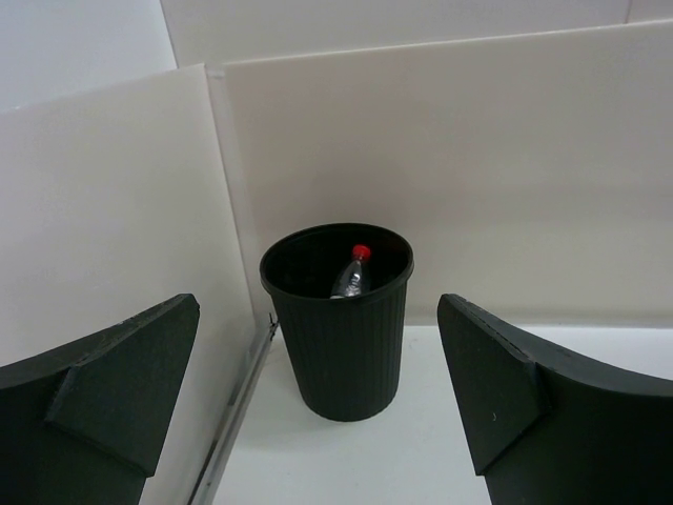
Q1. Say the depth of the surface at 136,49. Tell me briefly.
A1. The surface at 136,49 is at a depth of 0.603 m.

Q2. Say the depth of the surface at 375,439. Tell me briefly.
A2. The surface at 375,439 is at a depth of 0.656 m.

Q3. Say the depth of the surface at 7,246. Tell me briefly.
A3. The surface at 7,246 is at a depth of 0.345 m.

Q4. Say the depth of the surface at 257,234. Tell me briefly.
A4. The surface at 257,234 is at a depth of 0.871 m.

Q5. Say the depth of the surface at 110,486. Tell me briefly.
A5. The surface at 110,486 is at a depth of 0.090 m.

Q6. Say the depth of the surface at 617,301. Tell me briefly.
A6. The surface at 617,301 is at a depth of 0.828 m.

